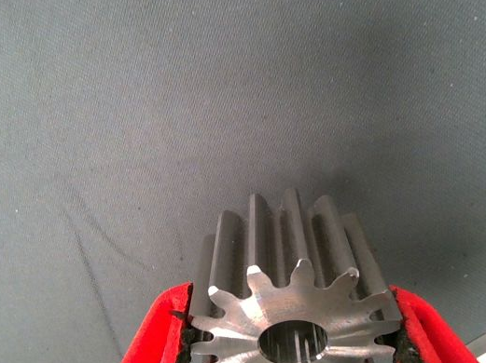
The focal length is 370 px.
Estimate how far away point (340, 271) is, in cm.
7.2
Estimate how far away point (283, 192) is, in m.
0.129
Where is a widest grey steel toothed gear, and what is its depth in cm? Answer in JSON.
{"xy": [341, 303], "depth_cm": 7.5}
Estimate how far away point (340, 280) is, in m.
0.072
